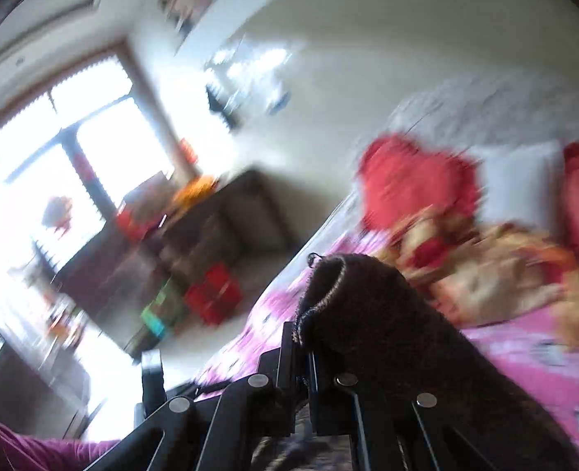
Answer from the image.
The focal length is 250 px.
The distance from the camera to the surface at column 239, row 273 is 7.7 feet.
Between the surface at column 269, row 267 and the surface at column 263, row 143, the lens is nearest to the surface at column 263, row 143.
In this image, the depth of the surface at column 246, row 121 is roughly 5.3 feet.
